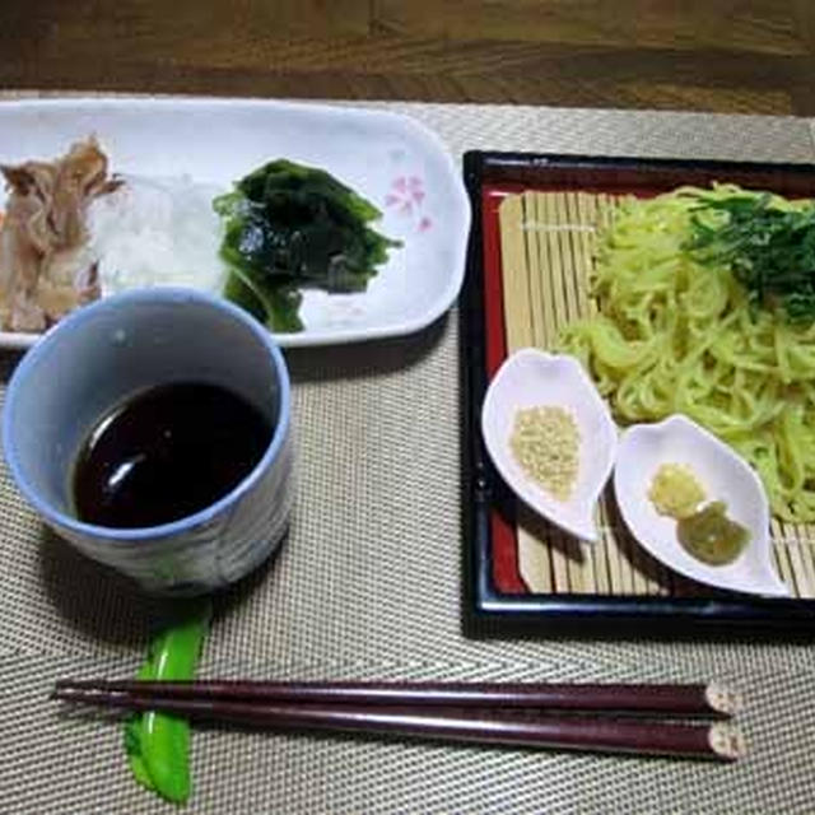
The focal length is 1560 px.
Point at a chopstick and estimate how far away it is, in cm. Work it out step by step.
Location: (414, 717)
Opposite edges: (57, 687), (740, 743)
Span in the image = √((740 - 57)² + (743 - 687)²) = 685 px
Actual span ≈ 21.8 cm
Depth = focal length · actual span / span in the image = 1560 · 21.8 / 685 = 49.6 cm
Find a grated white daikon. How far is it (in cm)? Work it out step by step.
Location: (157, 234)
Opposite edges: (89, 228), (220, 240)
Span in the image = √((220 - 89)² + (240 - 228)²) = 132 px
Actual span ≈ 5.0 cm
Depth = focal length · actual span / span in the image = 1560 · 5.0 / 132 = 59.1 cm
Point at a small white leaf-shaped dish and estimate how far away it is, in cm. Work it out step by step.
Location: (588, 419)
Opposite edges: (522, 350), (588, 539)
Span in the image = √((588 - 522)² + (539 - 350)²) = 200 px
Actual span ≈ 7.1 cm
Depth = focal length · actual span / span in the image = 1560 · 7.1 / 200 = 55.4 cm
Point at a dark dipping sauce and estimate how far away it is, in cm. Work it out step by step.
Location: (167, 456)
Opposite edges: (75, 497), (261, 413)
Span in the image = √((261 - 75)² + (497 - 413)²) = 204 px
Actual span ≈ 6.5 cm
Depth = focal length · actual span / span in the image = 1560 · 6.5 / 204 = 49.7 cm
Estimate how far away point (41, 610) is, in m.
0.526
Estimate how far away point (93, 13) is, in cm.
74.6
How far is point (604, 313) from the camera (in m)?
0.596
